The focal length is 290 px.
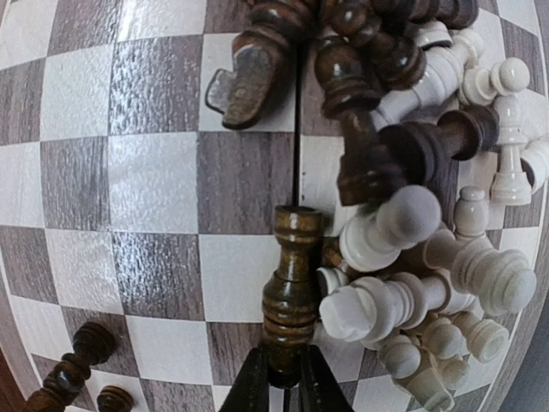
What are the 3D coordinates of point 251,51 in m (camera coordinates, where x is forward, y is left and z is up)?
(0.064, 0.007, 0.037)

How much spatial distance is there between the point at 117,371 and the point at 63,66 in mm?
116

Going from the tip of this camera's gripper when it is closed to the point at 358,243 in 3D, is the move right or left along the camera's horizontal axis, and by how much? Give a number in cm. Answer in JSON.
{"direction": "right", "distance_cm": 1.6}

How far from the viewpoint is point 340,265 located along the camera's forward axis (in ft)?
0.252

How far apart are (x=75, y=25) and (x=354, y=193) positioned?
0.106 m

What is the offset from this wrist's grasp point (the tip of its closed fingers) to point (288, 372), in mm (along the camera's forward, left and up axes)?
(-11, -1, 2)

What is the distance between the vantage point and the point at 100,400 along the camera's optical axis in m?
0.085

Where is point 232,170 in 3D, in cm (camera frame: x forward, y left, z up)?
(8.3, 1.3, 1.0)

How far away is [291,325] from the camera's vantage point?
3.01 inches

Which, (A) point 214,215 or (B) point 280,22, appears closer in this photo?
(B) point 280,22

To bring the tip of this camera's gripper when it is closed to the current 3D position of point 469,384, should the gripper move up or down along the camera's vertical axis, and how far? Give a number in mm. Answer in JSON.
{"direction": "down", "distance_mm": 40}

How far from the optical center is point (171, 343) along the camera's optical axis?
9.1cm

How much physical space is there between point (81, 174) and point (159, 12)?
58mm

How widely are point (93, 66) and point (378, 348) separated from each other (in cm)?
12.7

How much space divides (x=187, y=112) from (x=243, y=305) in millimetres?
62

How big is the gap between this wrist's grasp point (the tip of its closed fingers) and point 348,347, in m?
0.024

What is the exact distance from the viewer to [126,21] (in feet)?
0.238

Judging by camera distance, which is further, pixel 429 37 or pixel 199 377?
pixel 199 377

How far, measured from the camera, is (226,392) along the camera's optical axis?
0.096 meters

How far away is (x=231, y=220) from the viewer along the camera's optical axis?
85mm

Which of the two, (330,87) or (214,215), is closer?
(330,87)

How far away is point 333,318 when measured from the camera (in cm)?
6.2

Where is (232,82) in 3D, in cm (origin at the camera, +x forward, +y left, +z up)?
(6.7, 1.2, 3.0)

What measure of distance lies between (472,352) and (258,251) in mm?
78

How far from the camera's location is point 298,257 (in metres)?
0.077
